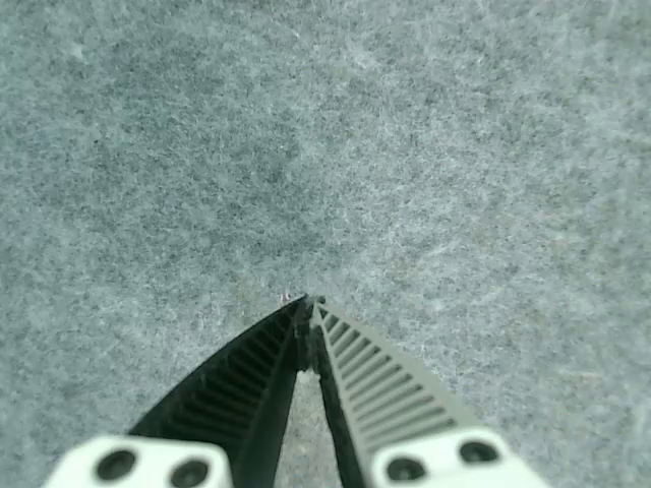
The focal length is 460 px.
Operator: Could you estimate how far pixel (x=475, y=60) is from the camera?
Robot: 140 mm from the camera.
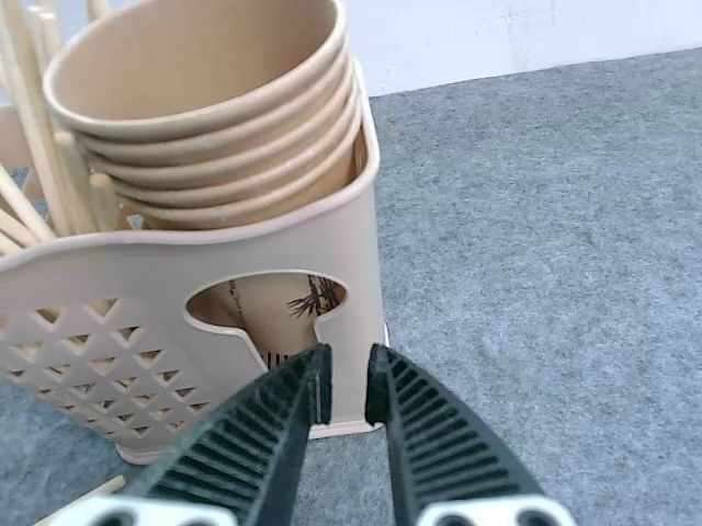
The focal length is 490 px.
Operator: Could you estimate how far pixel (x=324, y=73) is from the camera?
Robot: 112 mm from the camera.
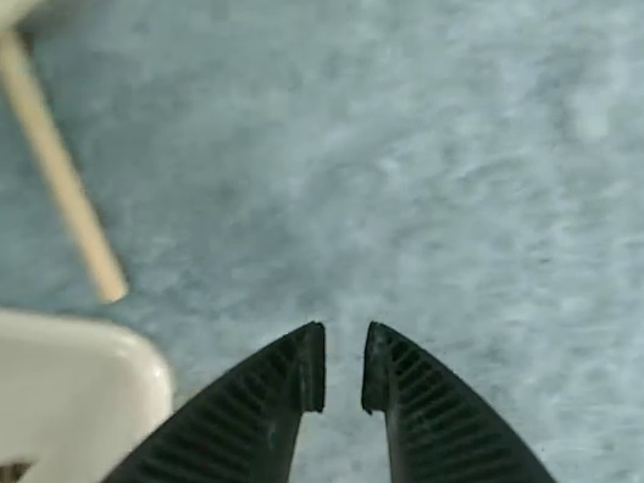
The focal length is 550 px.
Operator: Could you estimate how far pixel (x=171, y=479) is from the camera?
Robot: 84 mm from the camera.
